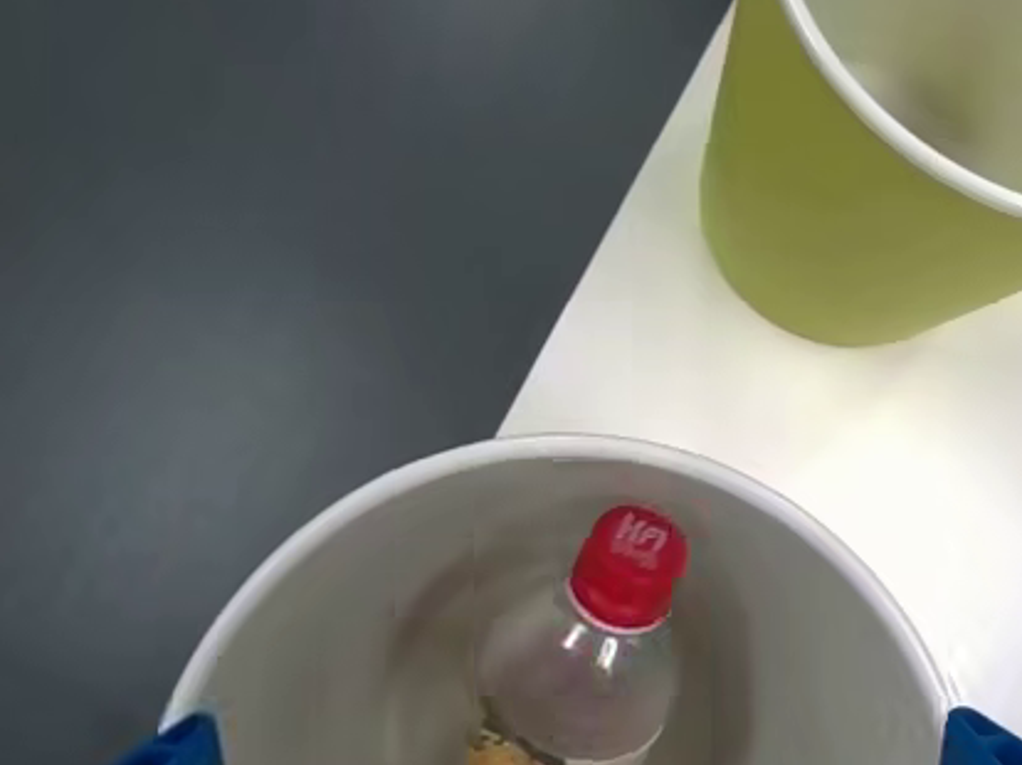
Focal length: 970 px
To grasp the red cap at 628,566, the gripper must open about 1.2 inches.
